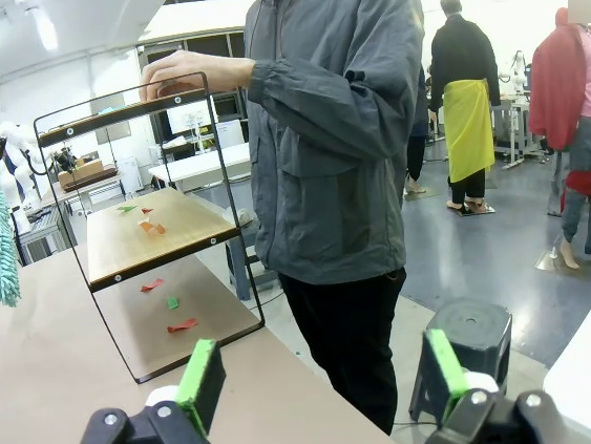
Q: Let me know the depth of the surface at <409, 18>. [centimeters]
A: Looks like 49.2cm.
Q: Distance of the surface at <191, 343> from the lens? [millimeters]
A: Looks like 533mm.
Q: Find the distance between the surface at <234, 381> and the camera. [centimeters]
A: The surface at <234, 381> sits about 44.5cm away.
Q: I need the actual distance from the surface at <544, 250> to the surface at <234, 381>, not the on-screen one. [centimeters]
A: Approximately 238.8cm.
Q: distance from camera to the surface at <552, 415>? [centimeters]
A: Looks like 7.5cm.
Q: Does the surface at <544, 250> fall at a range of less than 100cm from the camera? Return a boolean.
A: false
